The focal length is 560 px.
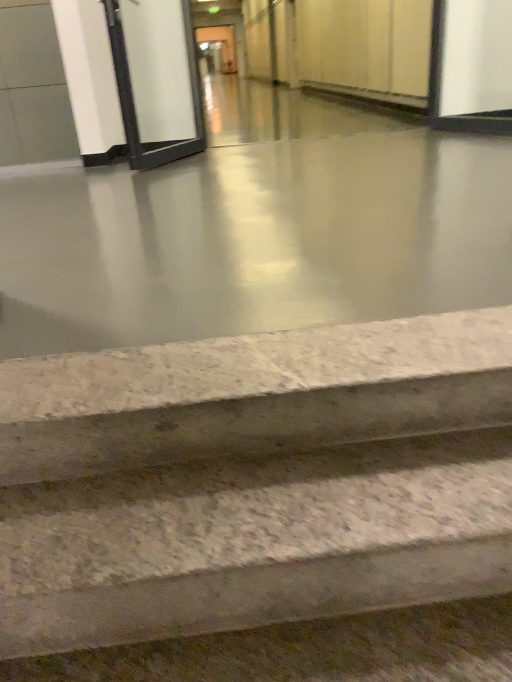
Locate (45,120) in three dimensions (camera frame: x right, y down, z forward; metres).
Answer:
(-1.56, -1.59, 4.18)

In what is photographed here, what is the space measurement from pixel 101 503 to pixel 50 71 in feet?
12.6

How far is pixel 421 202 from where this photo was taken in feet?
8.15

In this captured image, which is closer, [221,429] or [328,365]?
[221,429]

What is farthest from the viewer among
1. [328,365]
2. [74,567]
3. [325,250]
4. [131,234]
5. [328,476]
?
[131,234]

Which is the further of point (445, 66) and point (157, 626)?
point (445, 66)

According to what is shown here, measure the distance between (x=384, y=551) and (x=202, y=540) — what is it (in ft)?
1.08

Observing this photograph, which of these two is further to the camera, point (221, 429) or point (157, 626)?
point (221, 429)

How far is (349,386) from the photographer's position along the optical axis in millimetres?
1198

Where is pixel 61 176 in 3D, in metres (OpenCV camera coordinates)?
(-1.41, -1.15, 4.12)

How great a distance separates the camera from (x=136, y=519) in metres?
1.09

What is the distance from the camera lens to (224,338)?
4.74 ft

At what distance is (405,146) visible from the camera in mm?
3969

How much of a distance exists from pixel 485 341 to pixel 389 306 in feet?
0.97

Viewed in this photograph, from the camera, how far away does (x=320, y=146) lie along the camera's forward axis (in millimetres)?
4270

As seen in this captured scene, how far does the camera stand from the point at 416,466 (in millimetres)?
1176

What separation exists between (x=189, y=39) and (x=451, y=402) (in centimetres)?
405

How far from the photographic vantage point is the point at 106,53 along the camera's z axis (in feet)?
13.3

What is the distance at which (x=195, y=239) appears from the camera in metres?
2.26

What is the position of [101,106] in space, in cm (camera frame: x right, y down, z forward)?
(-114, -168, 418)

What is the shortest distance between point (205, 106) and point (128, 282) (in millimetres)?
3186

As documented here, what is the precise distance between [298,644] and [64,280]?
143cm

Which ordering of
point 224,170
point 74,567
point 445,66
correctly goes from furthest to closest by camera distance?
point 445,66 → point 224,170 → point 74,567
